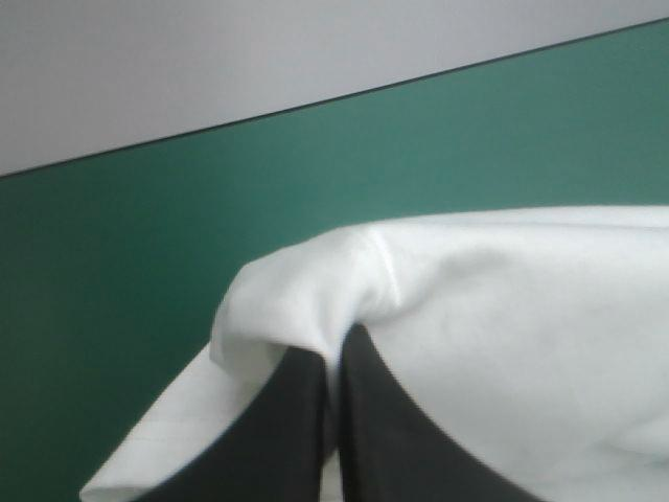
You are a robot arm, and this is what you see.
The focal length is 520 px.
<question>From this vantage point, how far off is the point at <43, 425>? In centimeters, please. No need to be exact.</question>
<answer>19cm</answer>
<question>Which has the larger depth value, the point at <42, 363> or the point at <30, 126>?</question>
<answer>the point at <30, 126></answer>
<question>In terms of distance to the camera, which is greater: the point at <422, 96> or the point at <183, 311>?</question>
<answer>the point at <422, 96></answer>
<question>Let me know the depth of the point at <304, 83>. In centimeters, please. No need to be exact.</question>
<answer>27cm</answer>
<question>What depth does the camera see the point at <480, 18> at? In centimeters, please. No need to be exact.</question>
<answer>29cm</answer>
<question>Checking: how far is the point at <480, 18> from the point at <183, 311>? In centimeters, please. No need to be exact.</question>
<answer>22cm</answer>
